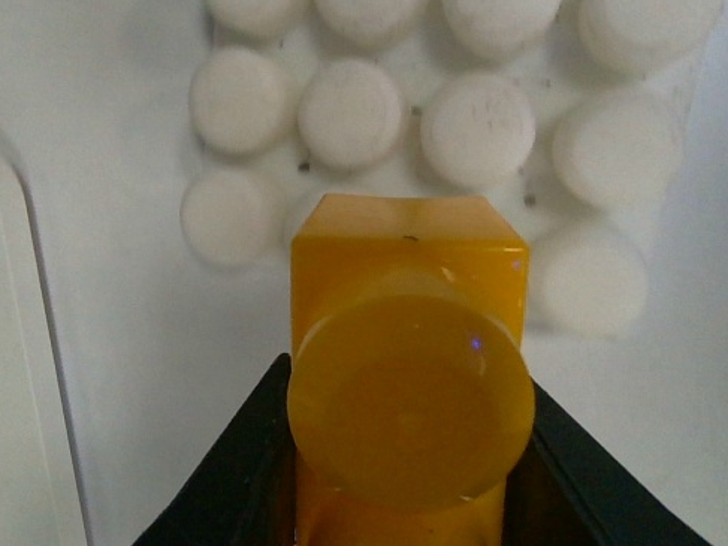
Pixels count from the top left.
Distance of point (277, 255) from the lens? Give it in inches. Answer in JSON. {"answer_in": 6.7}
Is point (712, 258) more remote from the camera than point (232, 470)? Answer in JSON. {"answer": true}
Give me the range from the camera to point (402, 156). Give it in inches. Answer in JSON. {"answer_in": 6.3}
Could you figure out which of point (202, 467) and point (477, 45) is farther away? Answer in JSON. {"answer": "point (477, 45)"}
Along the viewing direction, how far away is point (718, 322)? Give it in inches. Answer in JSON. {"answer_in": 6.4}
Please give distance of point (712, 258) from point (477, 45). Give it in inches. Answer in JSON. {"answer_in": 3.3}
